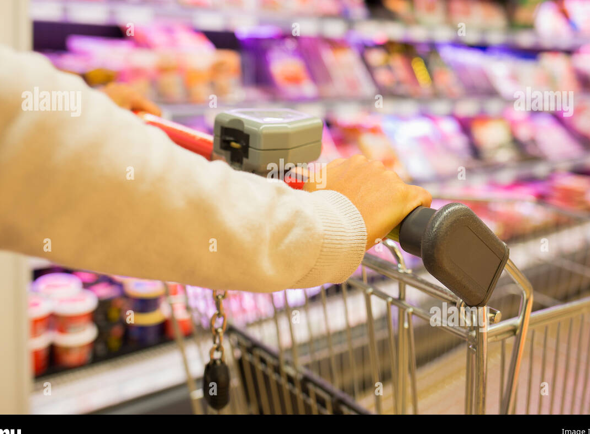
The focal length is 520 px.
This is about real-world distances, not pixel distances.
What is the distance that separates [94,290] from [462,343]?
160cm

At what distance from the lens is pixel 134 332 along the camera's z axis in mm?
2085

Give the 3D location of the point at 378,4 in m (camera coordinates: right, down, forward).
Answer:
(0.46, -1.17, 2.81)

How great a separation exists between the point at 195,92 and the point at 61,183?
1711 millimetres

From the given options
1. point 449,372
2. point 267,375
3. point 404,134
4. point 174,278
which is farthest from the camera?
point 404,134

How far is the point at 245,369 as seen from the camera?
1.30 metres

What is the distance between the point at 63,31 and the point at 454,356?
2074 millimetres

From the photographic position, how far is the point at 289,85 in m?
2.45

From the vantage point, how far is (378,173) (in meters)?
0.72

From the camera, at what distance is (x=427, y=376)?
1670mm

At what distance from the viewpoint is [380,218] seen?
26.3 inches

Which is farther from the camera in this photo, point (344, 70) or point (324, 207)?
point (344, 70)

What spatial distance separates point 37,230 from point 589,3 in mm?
4571

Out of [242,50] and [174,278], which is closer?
[174,278]

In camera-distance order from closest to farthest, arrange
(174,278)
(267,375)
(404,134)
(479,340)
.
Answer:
(174,278)
(479,340)
(267,375)
(404,134)

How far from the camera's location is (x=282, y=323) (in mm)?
2273

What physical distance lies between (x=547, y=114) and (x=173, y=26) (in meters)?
2.97

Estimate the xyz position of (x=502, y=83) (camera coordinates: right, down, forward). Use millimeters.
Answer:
(1346, -868, 3345)

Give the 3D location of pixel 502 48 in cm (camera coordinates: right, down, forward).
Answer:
(154, -125, 381)

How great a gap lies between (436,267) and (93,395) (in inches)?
65.1

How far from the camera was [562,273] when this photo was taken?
3288 mm

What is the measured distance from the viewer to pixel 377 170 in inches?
28.5

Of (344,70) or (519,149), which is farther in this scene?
(519,149)
